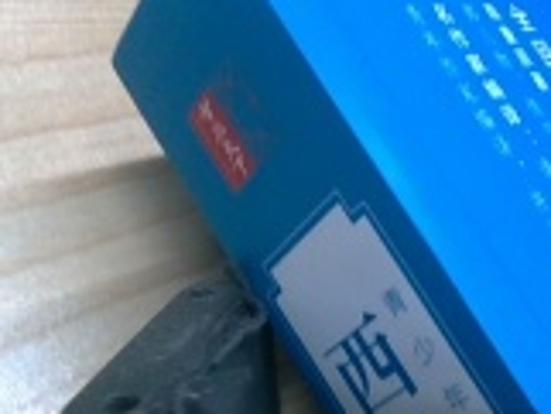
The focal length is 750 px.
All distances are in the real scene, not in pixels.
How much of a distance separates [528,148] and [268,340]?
0.036 metres

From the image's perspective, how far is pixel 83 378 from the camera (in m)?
0.099

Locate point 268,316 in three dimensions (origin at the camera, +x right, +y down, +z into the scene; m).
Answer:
(0.000, 0.012, 0.082)

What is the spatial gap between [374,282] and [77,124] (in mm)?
64

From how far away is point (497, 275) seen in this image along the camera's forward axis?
6.8 centimetres

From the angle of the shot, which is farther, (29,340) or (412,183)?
(29,340)

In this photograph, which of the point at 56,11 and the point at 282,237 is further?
the point at 56,11

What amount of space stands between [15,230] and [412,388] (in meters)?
0.060

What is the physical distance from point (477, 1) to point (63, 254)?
63 millimetres

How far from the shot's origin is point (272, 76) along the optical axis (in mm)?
74

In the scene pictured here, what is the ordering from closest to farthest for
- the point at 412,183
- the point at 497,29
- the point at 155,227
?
1. the point at 412,183
2. the point at 497,29
3. the point at 155,227

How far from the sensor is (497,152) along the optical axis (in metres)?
0.078

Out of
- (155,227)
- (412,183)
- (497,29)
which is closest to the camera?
(412,183)

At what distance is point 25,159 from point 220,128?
0.043 meters

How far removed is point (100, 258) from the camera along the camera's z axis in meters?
0.110

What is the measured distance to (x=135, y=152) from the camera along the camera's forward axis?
0.122 metres

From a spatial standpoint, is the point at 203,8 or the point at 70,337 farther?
the point at 70,337

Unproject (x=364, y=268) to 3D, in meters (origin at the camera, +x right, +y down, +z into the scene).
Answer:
(0.009, 0.006, 0.071)

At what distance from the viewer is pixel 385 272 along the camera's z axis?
70 millimetres

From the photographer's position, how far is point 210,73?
80 mm

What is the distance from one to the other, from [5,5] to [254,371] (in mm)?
76

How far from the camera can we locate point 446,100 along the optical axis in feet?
0.256

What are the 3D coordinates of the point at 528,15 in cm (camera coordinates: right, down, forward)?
(3.4, -2.6, 9.8)
